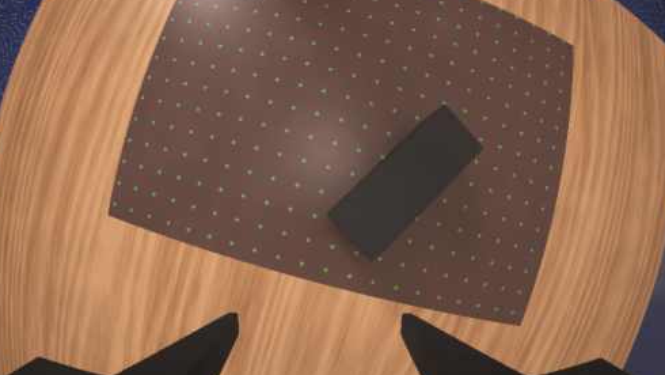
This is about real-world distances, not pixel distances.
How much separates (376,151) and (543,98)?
0.555 ft

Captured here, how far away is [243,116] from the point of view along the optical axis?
258 millimetres

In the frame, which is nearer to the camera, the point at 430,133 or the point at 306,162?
the point at 430,133

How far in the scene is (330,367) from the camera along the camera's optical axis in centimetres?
25.5

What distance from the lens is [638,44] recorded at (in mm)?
270

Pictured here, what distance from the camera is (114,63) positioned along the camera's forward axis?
0.844 ft

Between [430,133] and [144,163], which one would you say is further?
[144,163]

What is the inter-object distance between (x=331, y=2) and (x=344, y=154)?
0.134 metres

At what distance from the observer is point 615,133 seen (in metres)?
0.266

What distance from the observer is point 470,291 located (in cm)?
25.8

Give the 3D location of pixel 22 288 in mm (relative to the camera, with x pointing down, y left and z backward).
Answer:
(106, 339, -249)

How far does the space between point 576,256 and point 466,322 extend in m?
0.129

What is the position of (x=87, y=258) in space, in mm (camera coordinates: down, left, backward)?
(63, 227, -252)

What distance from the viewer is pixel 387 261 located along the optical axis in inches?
10.14

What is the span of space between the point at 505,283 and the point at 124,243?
332 mm

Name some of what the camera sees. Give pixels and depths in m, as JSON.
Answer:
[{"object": "block", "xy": [405, 182], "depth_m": 0.206}]

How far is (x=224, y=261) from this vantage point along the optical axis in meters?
0.255
